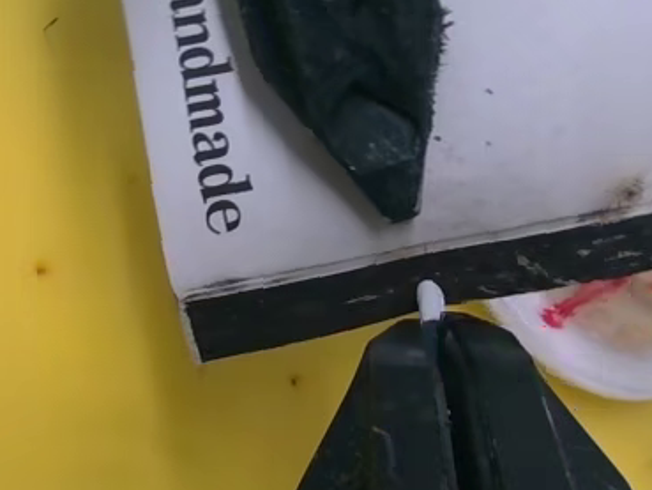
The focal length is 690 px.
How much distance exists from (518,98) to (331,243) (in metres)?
0.037

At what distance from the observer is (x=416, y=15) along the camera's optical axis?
9.9cm

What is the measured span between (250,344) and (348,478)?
0.154 feet

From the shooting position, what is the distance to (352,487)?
0.220 ft

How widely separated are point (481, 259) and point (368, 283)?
0.061 feet

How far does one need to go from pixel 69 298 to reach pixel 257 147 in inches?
2.76

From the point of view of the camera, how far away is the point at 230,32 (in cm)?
11.1

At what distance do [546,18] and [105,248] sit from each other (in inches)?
4.29

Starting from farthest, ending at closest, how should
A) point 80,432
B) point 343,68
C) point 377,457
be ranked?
point 80,432
point 343,68
point 377,457

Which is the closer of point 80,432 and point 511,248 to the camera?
point 511,248

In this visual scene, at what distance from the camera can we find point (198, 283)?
109 millimetres

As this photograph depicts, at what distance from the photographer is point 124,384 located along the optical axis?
0.502 feet

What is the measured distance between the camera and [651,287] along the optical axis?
0.179m

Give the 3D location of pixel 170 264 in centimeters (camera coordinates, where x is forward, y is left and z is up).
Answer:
(11.0, 2.4, -0.3)

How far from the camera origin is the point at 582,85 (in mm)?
105

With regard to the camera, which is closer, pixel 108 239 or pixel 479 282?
pixel 479 282

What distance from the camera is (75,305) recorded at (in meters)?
0.155

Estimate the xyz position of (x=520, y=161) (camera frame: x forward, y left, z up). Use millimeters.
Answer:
(106, -31, 13)

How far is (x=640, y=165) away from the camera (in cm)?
10.6

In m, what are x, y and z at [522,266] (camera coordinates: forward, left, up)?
(0.110, -0.032, -0.003)

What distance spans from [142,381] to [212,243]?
5.9cm

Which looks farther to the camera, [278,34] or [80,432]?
[80,432]

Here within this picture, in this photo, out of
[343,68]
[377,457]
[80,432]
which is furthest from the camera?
[80,432]
